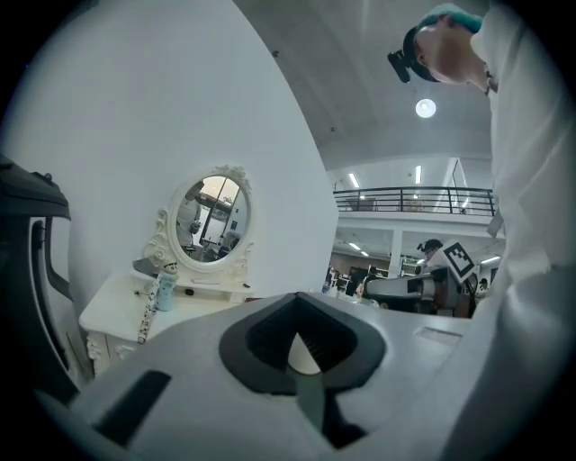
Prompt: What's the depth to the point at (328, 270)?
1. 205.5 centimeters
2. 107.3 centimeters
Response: 1

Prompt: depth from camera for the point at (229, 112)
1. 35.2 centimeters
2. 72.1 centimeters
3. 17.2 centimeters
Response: 2

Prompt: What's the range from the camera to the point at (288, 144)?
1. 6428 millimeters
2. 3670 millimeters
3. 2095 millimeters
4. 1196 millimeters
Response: 4

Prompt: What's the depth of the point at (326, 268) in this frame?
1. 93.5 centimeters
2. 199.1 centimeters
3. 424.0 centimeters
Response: 2

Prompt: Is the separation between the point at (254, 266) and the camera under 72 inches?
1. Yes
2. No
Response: 1

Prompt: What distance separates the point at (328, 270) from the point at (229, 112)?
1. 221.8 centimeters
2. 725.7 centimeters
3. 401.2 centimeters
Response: 1

